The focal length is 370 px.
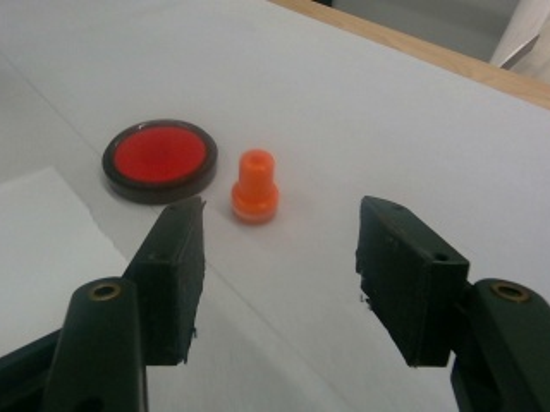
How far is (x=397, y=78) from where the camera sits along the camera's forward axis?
33.6cm

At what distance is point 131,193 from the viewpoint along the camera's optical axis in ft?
0.665

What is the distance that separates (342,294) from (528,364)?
0.126 meters

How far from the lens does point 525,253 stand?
206 millimetres

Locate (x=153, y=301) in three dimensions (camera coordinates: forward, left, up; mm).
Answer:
(71, 24, -19)

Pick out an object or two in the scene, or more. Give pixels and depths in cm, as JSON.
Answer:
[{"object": "stamp", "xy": [255, 186], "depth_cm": 19.1}]

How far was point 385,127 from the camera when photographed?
11.03 inches

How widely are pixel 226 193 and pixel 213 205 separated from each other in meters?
0.012

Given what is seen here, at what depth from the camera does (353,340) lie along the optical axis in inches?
6.44

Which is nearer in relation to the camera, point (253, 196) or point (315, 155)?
point (253, 196)

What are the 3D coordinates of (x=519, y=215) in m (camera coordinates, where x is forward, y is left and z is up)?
(0.226, -0.141, -0.005)

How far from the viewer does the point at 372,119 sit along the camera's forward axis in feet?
0.944

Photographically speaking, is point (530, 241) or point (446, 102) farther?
point (446, 102)

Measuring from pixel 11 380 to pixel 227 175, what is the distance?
0.596ft

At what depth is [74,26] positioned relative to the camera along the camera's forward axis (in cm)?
37.2

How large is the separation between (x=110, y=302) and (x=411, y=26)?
1.750 meters

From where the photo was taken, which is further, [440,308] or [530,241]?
[530,241]

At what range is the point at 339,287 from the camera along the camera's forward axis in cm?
18.2
